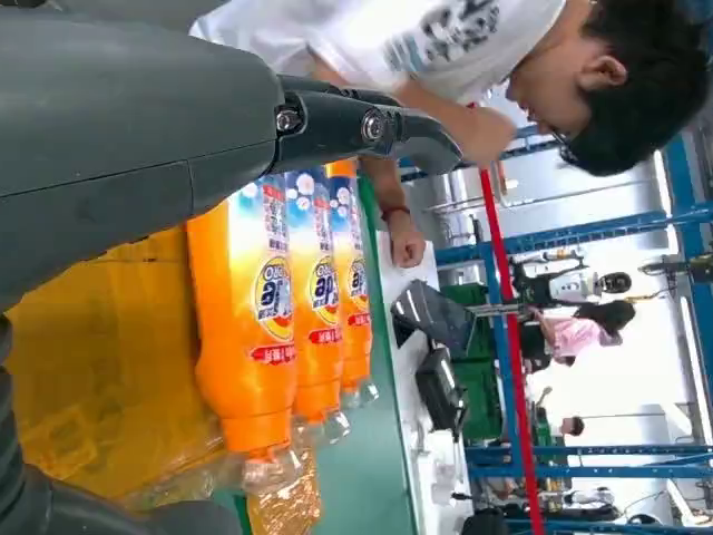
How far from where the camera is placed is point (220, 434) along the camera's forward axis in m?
0.372

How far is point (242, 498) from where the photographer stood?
39.0 centimetres

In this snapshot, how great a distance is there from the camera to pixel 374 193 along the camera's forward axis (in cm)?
85.6

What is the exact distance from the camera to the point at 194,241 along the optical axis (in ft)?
1.117
